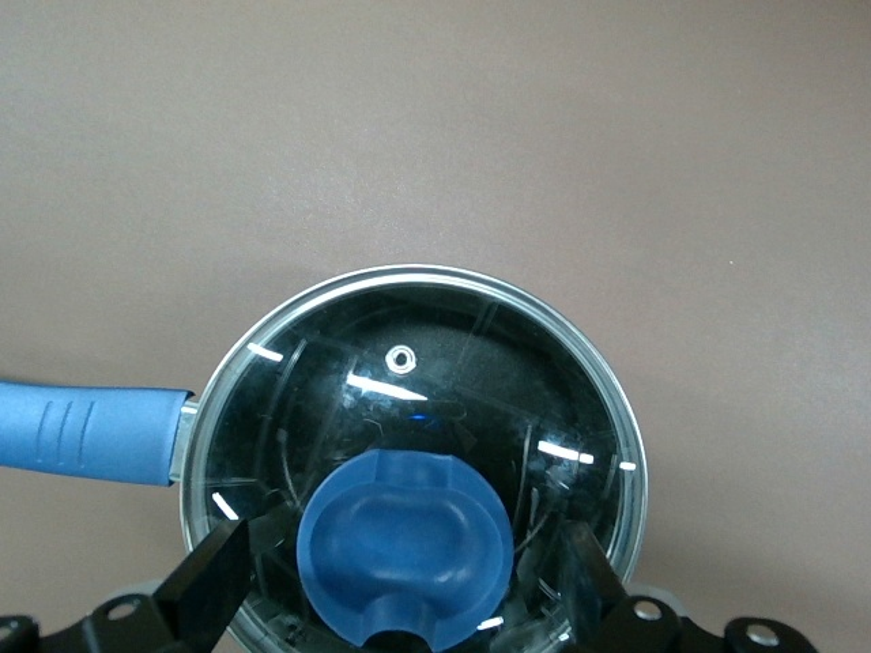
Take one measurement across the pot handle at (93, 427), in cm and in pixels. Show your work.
Physical size ≈ 3.5 cm
Edges: (91, 477), (95, 388)
Apparent size = √((95 - 91)² + (477 - 388)²) = 89 px
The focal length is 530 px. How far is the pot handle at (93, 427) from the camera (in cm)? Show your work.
Distance = focal length · physical size / apparent size = 530 · 3.5 / 89 = 20.8 cm
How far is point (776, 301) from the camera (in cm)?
27.6
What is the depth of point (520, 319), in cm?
18.5
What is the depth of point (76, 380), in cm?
27.9
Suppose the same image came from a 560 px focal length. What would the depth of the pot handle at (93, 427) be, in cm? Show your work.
Distance = focal length · physical size / apparent size = 560 · 3.5 / 89 = 22.0 cm
